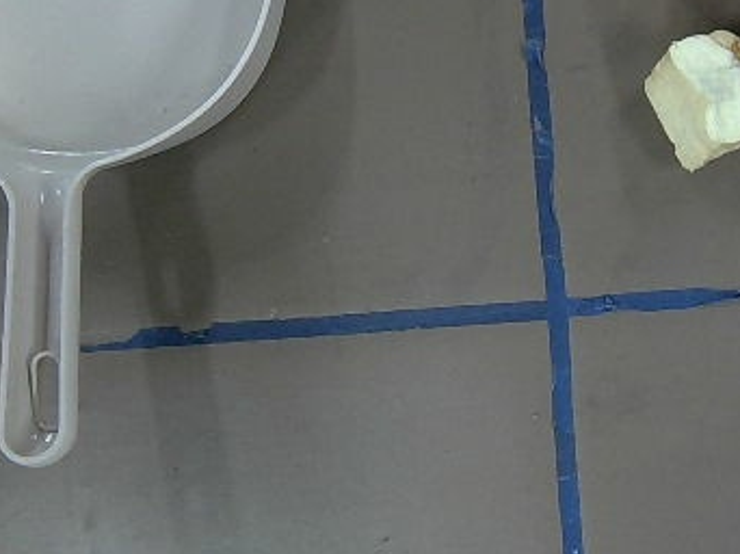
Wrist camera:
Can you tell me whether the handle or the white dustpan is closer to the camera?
the handle
